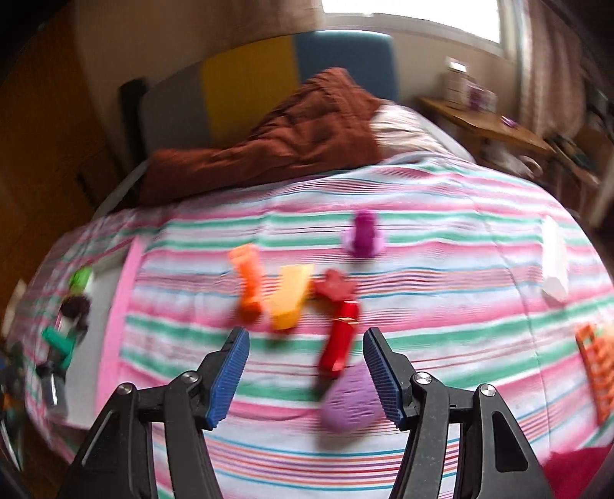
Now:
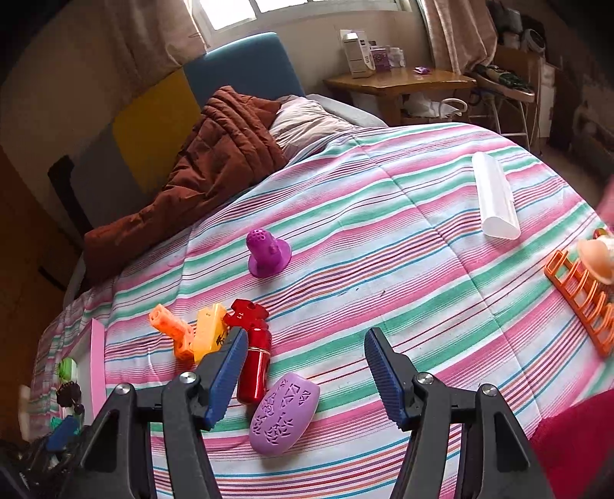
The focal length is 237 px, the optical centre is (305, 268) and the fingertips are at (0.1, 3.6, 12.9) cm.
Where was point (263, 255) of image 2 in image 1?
[365, 235]
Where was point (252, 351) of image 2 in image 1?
[341, 322]
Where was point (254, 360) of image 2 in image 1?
[342, 332]
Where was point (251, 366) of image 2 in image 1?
[339, 337]
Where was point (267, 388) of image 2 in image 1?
[350, 364]
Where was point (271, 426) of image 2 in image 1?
[354, 402]
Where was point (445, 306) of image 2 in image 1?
[506, 334]
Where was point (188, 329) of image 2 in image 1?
[262, 281]
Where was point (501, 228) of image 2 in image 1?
[557, 289]
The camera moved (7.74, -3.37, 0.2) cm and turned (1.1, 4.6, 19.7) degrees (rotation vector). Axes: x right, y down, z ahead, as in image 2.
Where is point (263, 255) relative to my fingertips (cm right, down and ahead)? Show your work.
Same point in image 1: (365, 235)
Lens distortion: small
Corrected for the turn = (365, 235) rotated by (-1.1, -4.6, -19.7) degrees = (332, 225)
Parallax in x = 332 - 263 = 69 px
Pixels from centre = 332 - 305 = 27 px
Depth = (focal length * move right - pixels from centre * move ahead) / parallax = (237 * 7.74 - 27 * 0.2) / 69 = (1834.38 - 5.4) / 69 = 1828.98 / 69 = 26.5 cm
Right of the camera = (x - centre x) * depth / focal length = (263 - 305) * 26.5 / 237 = -4.7 cm
Down from the camera = (y - centre y) * depth / focal length = (255 - 268) * 26.5 / 237 = -1.5 cm
From the fingertips = (right, down, depth) - fingertips = (-4.7, -1.5, 26.5) - (0.1, 3.6, 12.9) = (-4.8, -5.1, 13.6) cm
Would the fingertips close on that exact spot? no
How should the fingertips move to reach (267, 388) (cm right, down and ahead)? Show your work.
Same point in image 1: (350, 364)
Lens distortion: too large to triangulate
Estimated depth ≈ 18.5 cm
Right of the camera ≈ -3.3 cm
Down from the camera ≈ 10.5 cm
From the fingertips = (right, down, depth) - fingertips = (-3.3, 10.5, 18.5) - (0.1, 3.6, 12.9) = (-3.4, 6.9, 5.6) cm
Would the fingertips close on that exact spot? no
